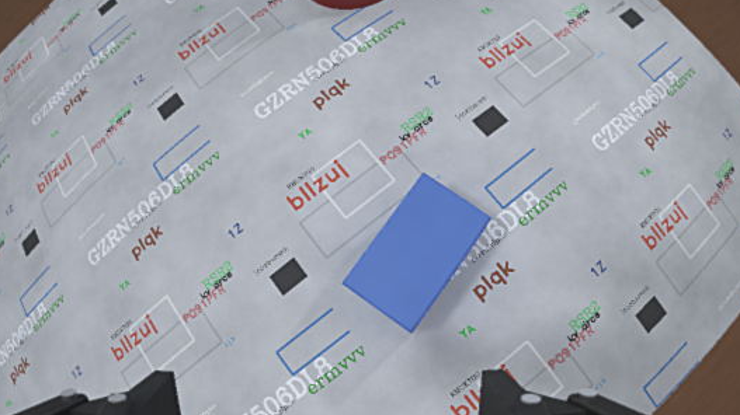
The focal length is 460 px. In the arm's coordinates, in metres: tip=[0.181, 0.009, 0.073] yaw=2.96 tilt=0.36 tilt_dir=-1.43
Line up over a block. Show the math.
Block: pixel (417, 253)
Spot straight below the gripper: (375, 366)
Error right in the image ≈ 0.028 m
Error up in the image ≈ 0.063 m
Image right, in the arm's axes = (cos(yaw), sin(yaw)) = (cos(2.96), sin(2.96)) = (-0.984, 0.181)
Image up, in the arm's axes = (-sin(yaw), cos(yaw)) = (-0.181, -0.984)
Move = error right · image right + error up · image up = 0.028 · (-0.984, 0.181) + 0.063 · (-0.181, -0.984) = (-0.039, -0.057) m
New position = tip + move = (0.181, 0.009) + (-0.039, -0.057) = (0.142, -0.048) m
Distance to move = √((-0.039)² + (-0.057)²) = 0.069 m
Lined up before the move (within 0.02 m)? 0.069 ≥ 0.02, so no
